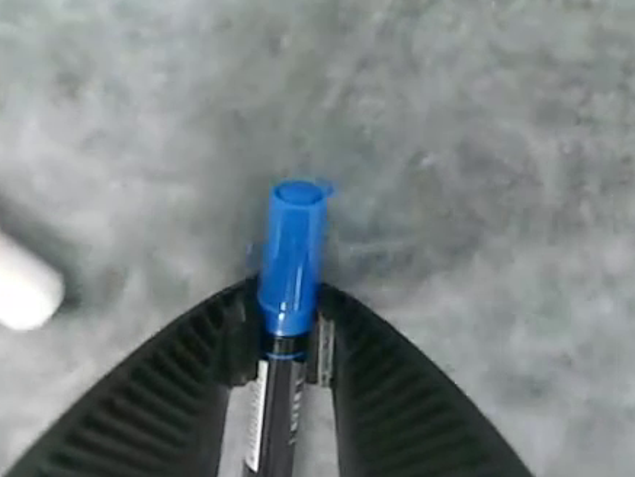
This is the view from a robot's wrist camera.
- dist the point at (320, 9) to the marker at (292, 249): 3.9 centimeters
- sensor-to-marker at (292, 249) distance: 11.1 centimeters
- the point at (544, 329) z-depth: 12.7 centimeters
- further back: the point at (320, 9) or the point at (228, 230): The point at (228, 230)
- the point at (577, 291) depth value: 12.2 centimeters
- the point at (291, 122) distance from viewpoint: 10.5 centimeters
